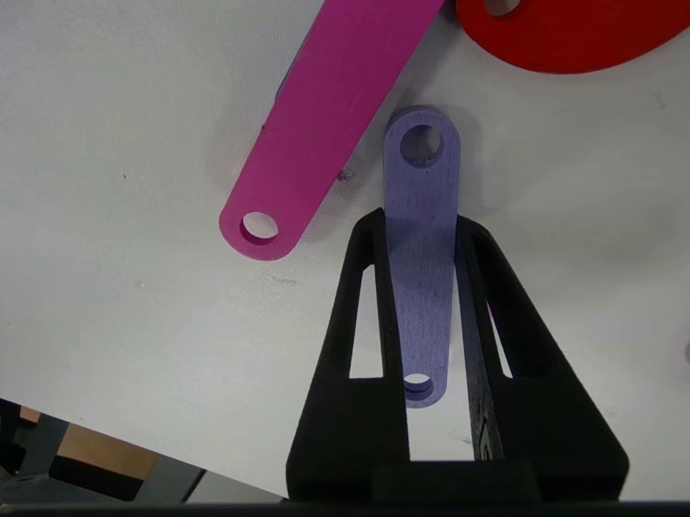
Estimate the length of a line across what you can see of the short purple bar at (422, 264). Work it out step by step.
Real size ≈ 8.0 cm
Edge pixels: (422, 105), (422, 408)
Size in the image = 408 - 105 = 303 px
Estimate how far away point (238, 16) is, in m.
0.104
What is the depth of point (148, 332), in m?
0.154
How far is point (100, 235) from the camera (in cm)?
13.5
